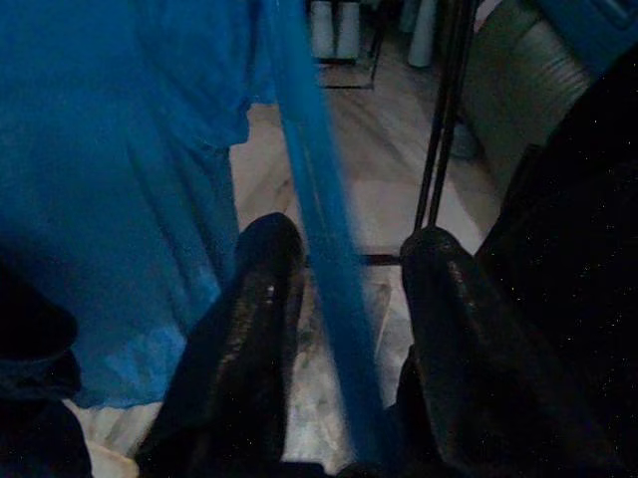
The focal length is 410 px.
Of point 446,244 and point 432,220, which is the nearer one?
point 446,244

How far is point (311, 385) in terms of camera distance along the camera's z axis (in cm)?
75.4

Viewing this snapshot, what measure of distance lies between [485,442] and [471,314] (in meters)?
0.019

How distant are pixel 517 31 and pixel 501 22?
0.055 meters

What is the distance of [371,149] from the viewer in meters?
1.048

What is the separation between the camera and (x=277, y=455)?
66 millimetres

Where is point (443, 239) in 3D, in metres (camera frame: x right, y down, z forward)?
(0.027, 0.001, 0.087)

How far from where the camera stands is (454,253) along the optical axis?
3.17 inches

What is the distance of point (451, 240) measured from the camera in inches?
3.44

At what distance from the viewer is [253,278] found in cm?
7.2

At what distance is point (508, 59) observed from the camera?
0.854 meters

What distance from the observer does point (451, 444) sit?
0.068 meters

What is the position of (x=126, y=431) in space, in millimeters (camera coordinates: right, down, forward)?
(-336, 343, 699)

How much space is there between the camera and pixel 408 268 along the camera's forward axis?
95mm

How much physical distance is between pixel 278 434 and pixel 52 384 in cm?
24.0

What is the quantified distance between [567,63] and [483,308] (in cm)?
85.6

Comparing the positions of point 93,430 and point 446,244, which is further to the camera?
point 93,430

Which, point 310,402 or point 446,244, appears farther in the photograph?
point 310,402

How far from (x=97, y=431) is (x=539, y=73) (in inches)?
41.64

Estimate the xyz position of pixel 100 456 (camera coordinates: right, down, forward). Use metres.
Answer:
(-0.369, 0.374, 0.677)

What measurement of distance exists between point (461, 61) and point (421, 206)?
10.59 inches
